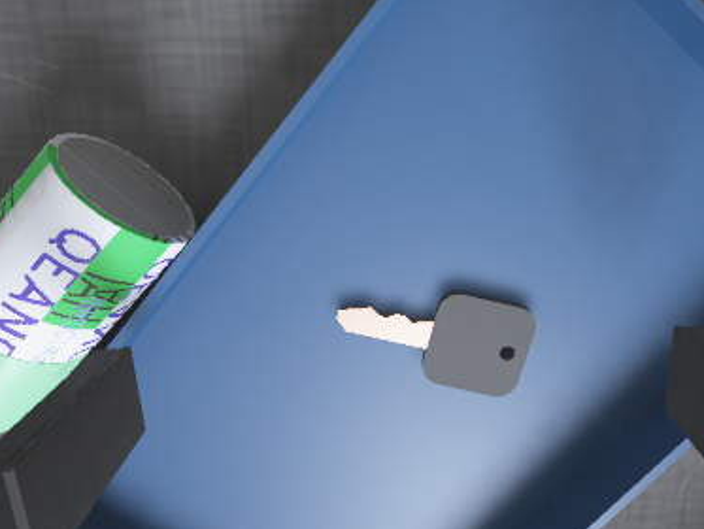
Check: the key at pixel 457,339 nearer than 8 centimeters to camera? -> no
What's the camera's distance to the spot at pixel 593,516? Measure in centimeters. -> 13.7 centimeters
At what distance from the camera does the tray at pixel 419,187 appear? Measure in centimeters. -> 12.9 centimeters
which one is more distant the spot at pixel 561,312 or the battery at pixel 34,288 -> the spot at pixel 561,312
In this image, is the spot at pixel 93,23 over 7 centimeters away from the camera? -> yes
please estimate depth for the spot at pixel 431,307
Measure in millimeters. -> 138 millimeters
